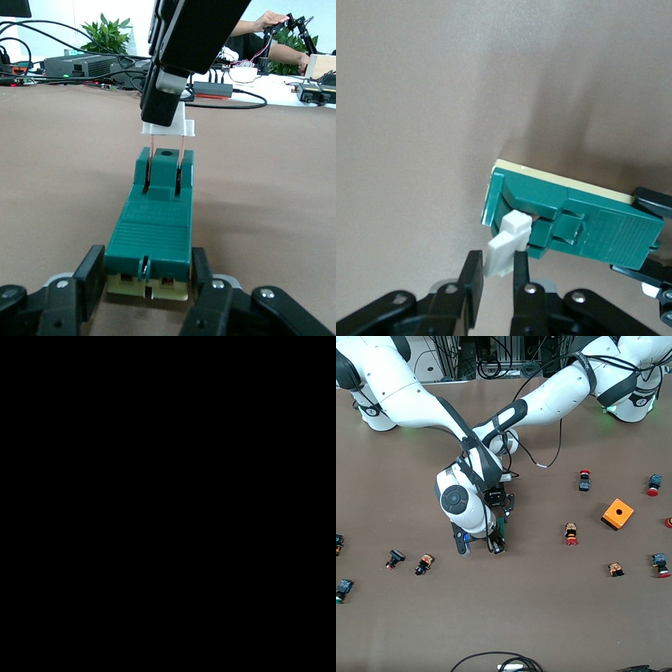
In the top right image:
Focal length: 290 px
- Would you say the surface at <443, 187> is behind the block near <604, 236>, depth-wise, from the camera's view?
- Yep.
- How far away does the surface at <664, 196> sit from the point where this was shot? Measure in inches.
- Roughly 7.2 inches.
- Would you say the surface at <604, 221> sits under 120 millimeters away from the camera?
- Nope.
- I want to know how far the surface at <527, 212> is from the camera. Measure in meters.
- Roughly 0.170 meters.
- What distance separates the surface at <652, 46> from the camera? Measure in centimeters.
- Roughly 16.8 centimeters.
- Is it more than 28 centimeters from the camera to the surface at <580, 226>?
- Nope.
